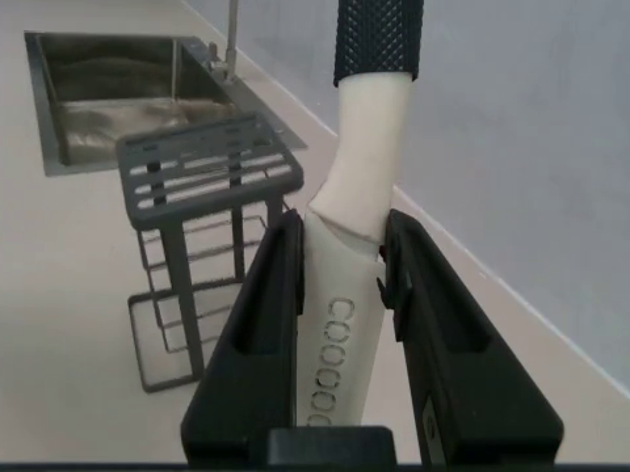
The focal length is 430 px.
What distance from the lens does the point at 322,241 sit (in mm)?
112

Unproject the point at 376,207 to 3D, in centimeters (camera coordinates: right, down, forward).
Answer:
(1.6, -0.7, 11.1)

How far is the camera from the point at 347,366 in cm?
12.0

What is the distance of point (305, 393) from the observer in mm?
124

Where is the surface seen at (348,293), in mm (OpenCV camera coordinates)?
(9, 15, 114)

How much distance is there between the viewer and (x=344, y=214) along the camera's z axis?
10.9 cm

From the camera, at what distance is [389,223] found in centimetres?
11.1

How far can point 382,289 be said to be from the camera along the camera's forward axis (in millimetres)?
115

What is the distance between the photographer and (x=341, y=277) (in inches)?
4.43

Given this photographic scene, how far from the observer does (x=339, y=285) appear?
0.113 metres
